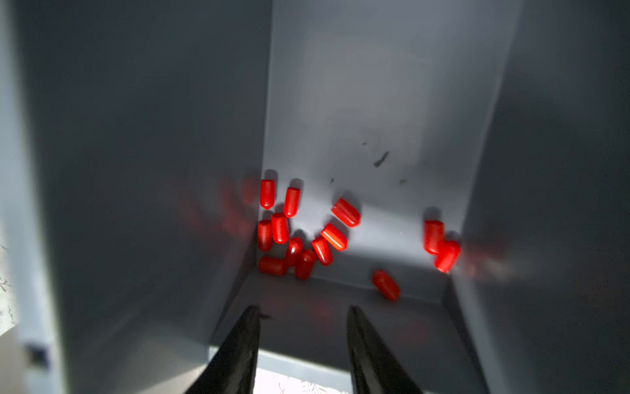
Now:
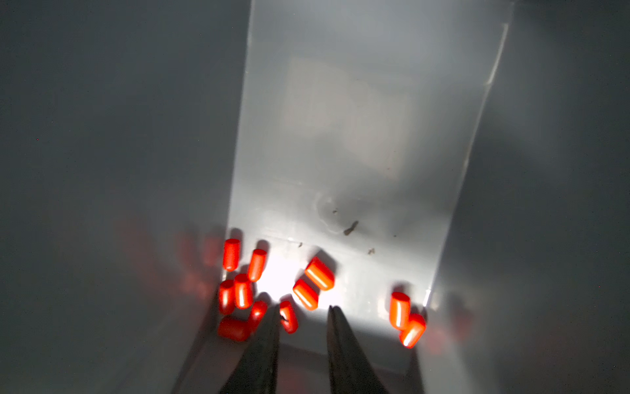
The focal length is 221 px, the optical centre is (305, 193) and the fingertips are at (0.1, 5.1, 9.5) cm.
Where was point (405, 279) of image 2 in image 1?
[437, 206]
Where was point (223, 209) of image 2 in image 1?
[258, 153]
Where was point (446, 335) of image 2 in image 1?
[483, 258]
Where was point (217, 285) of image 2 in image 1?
[256, 222]
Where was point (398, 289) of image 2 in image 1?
[431, 215]
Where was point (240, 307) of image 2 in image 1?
[278, 242]
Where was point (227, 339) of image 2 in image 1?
[266, 274]
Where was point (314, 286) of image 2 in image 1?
[342, 227]
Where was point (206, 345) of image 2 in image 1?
[248, 279]
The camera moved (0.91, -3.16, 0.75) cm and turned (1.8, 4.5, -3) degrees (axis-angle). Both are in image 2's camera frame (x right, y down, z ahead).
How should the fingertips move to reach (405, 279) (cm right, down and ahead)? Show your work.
Same point in image 1: (437, 206)
Lens distortion: small, but non-square pixels can throw off triangulation
Estimated depth ≈ 13.1 cm
Right of the camera ≈ 5.9 cm
Down from the camera ≈ 4.7 cm
Offset = (right, down, depth) − fingertips = (5.9, 4.7, 13.1) − (0.1, 5.1, 9.5) = (5.8, -0.4, 3.6) cm
Between the fingers? no
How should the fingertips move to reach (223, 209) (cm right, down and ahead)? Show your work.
Same point in image 1: (258, 153)
Lens distortion: small
With the camera's turn undone = (258, 153) rotated by (-1.8, -4.5, 3) degrees = (242, 157)
Shift in y = 157 − 209 = -52 px
Pixels from centre = 157 − 193 = -36 px
Depth = (focal length × move down − pixels from centre × move ahead) ÷ shift = (221 × (-3.16) − (-36) × 0.75) ÷ (-52) = (-698.36 − (-27)) ÷ (-52) = -671.36 ÷ (-52) = 12.9 cm
Right of the camera = (x − centre x) × depth ÷ focal length = (223 − 305) × 12.9 ÷ 221 = -4.8 cm
Down from the camera = (y − centre y) × depth ÷ focal length = (209 − 193) × 12.9 ÷ 221 = 0.9 cm
Offset = (right, down, depth) − fingertips = (-4.8, 0.9, 12.9) − (0.1, 5.1, 9.5) = (-4.9, -4.2, 3.4) cm
Between the fingers? no
